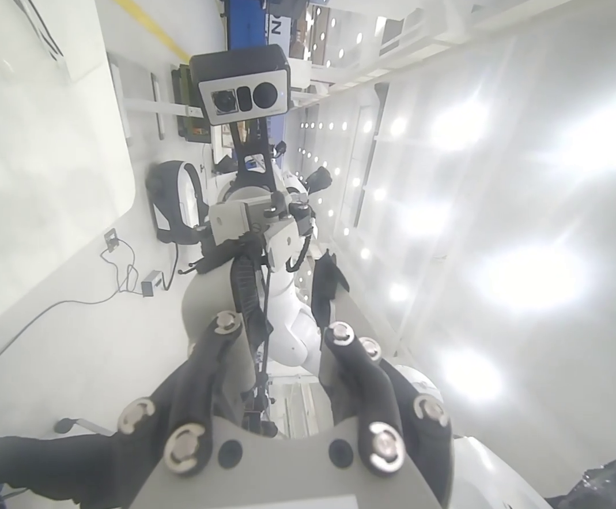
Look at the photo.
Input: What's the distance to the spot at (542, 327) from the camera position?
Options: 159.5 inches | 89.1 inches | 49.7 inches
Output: 159.5 inches
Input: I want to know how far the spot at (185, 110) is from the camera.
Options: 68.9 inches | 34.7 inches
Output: 68.9 inches
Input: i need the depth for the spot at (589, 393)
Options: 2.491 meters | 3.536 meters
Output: 3.536 meters
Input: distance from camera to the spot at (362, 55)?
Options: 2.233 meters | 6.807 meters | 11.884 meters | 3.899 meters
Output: 6.807 meters
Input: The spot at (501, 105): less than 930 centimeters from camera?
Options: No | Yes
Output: Yes
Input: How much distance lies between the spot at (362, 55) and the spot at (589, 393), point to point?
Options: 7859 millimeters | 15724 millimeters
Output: 7859 millimeters
